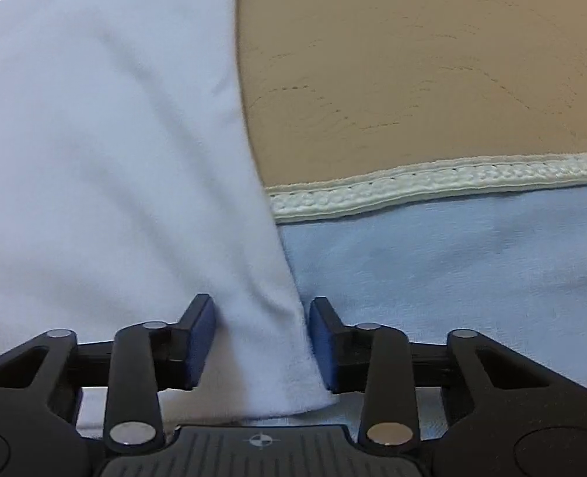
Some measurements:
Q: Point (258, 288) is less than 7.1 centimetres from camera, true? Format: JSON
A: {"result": false}
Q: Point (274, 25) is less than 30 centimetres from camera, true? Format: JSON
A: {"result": true}
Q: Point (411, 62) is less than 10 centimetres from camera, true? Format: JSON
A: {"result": false}
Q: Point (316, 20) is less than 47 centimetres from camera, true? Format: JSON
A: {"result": true}
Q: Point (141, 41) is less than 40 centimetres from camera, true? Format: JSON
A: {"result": true}
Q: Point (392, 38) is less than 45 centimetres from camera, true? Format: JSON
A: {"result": true}
